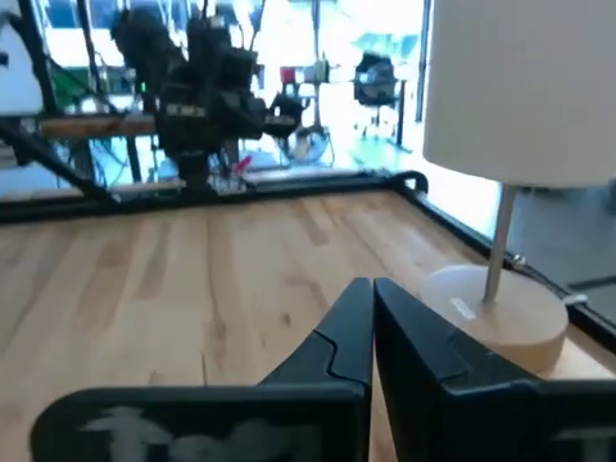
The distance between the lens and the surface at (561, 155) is 26.0 centimetres.
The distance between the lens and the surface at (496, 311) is 36.9 centimetres.
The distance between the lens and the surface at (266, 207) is 72.7 centimetres.
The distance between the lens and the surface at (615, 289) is 195.0 centimetres.
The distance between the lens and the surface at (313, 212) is 69.7 centimetres.
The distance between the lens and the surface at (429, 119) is 31.0 centimetres.
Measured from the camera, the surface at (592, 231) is 257.9 centimetres away.
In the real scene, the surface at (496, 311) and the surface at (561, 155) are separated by 16.5 centimetres, point to point.
